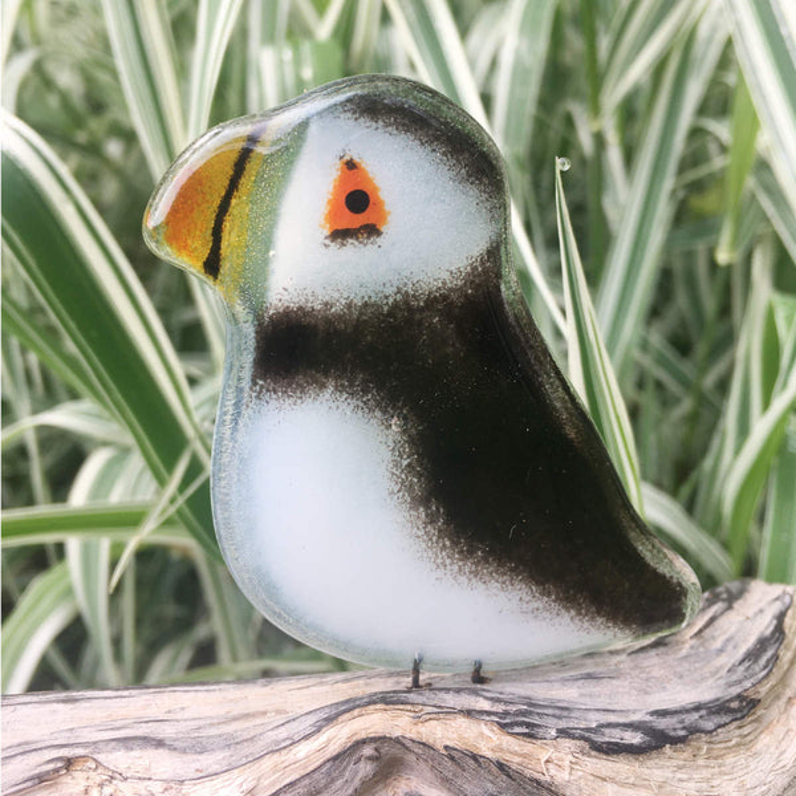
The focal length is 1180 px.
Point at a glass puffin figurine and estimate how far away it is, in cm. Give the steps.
Pixel: (398, 394)
Edge pixels: (265, 113), (526, 660)
Size in the image = √((526 − 265)² + (660 − 113)²) = 606 px
Actual size ≈ 8.9 cm
Distance from the camera = focal length × actual size ÷ size in the image = 1180 × 8.9 ÷ 606 = 17.3 cm
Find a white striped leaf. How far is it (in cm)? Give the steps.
Pixel: (593, 357)
Edge pixels: (556, 166), (641, 511)
Size in the image = √((641 − 556)² + (511 − 166)²) = 355 px
Actual size ≈ 6.5 cm
Distance from the camera = focal length × actual size ÷ size in the image = 1180 × 6.5 ÷ 355 = 21.6 cm
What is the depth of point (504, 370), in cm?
17.4
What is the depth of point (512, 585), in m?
0.179
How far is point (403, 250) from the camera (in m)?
0.169
